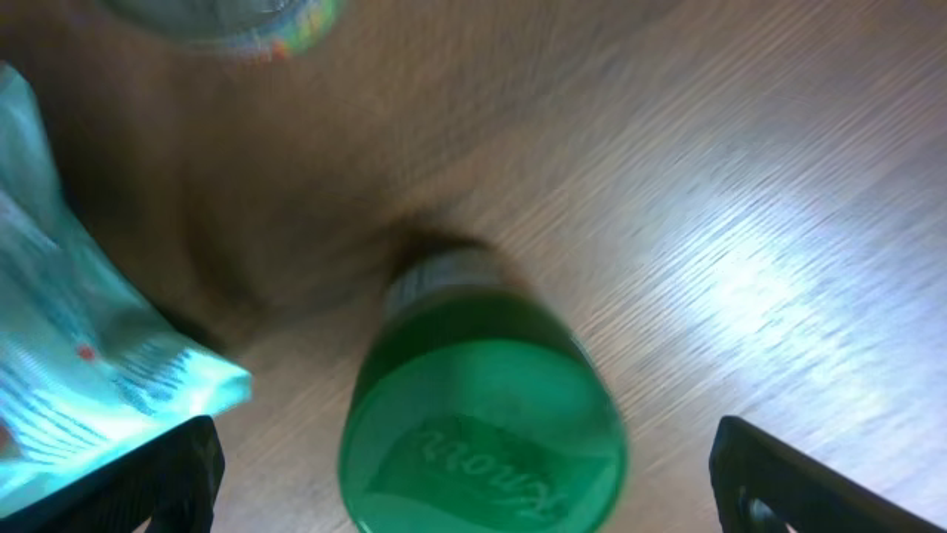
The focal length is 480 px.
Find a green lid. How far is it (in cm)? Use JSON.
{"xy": [484, 452], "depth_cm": 10.6}
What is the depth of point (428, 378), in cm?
9.9
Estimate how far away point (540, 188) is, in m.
0.17
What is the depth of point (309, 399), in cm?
19.1
